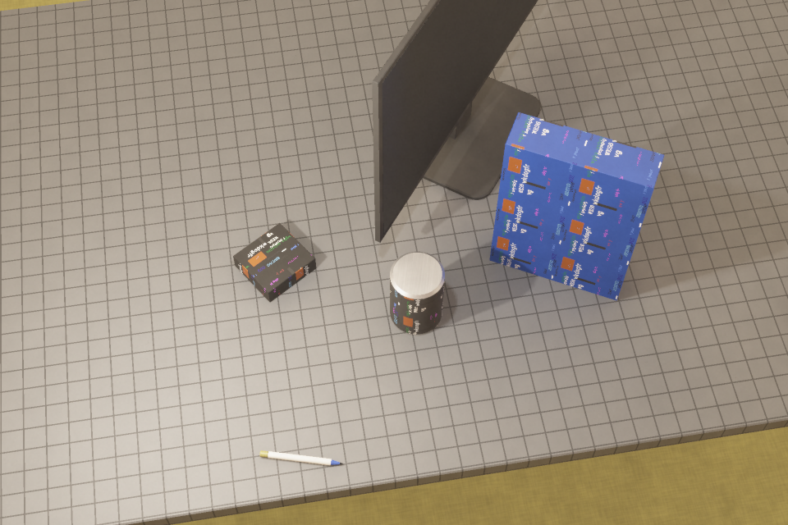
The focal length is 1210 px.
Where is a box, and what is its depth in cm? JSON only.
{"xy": [275, 262], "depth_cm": 172.5}
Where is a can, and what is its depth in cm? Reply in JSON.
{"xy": [416, 292], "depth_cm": 160.7}
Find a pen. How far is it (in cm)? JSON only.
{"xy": [298, 458], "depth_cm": 159.5}
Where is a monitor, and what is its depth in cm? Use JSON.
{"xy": [444, 105], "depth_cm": 168.6}
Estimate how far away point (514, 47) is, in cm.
196.9
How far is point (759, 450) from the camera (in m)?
2.38
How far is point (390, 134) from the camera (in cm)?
151.5
